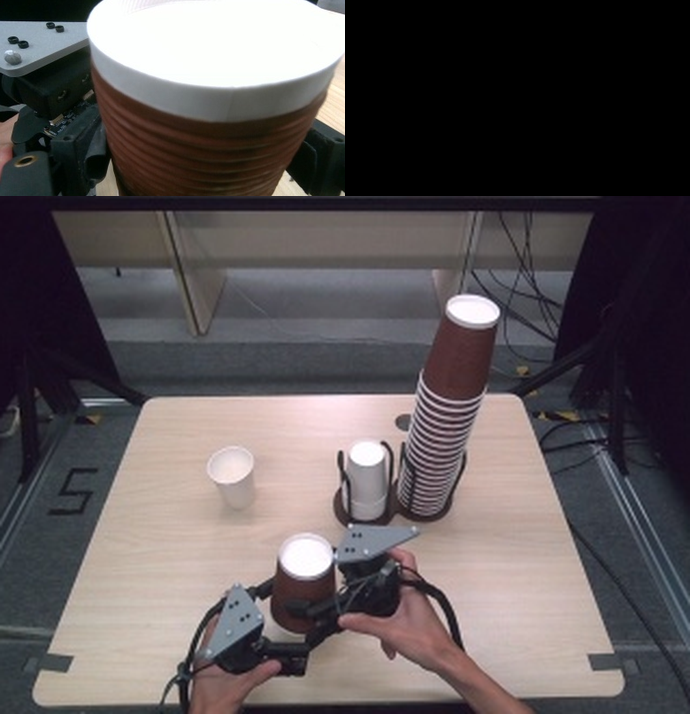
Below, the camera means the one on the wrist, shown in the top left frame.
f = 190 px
So which is further, the spot at pixel (317, 166) or the spot at pixel (343, 62)? -> spot at pixel (343, 62)
How far back from the lens is the cup at pixel (215, 124)? I need it in inches. -> 1.7
What's nearer the camera in this picture, the spot at pixel (63, 29) or the spot at pixel (155, 134)? -> spot at pixel (155, 134)
